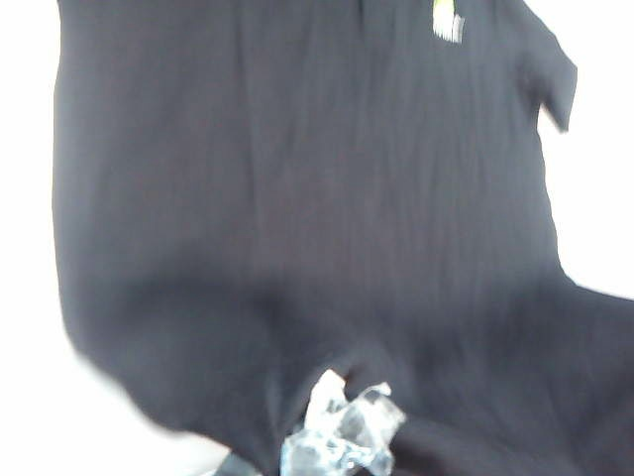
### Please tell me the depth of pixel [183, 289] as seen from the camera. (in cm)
25.3cm

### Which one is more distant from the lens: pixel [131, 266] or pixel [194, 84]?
pixel [194, 84]

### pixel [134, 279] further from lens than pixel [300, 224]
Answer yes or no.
no

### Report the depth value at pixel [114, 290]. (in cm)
23.7cm

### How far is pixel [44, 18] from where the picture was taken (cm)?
25.9cm

